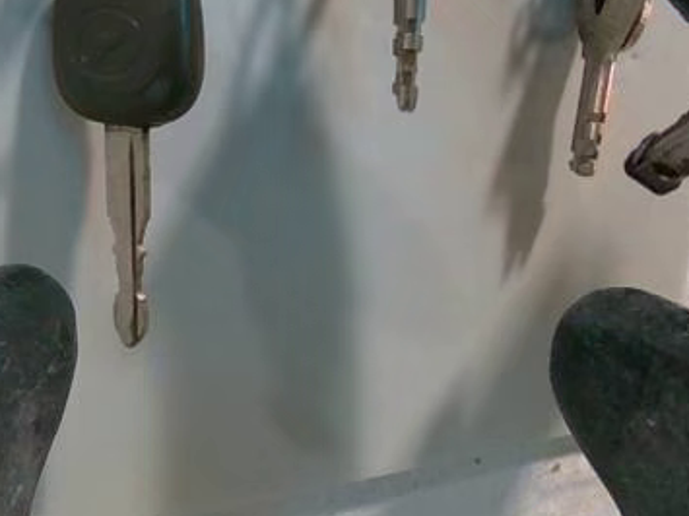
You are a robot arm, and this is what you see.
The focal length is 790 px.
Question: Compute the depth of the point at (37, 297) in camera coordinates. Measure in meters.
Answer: 0.091 meters.

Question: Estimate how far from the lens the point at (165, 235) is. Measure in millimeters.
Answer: 173 millimeters.

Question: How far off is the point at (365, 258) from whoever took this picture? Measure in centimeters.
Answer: 20.0 centimeters.

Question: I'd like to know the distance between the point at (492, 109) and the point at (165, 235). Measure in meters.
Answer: 0.087 meters.

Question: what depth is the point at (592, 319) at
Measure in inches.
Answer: 3.9 inches.

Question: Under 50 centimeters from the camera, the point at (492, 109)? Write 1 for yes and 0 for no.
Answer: 1

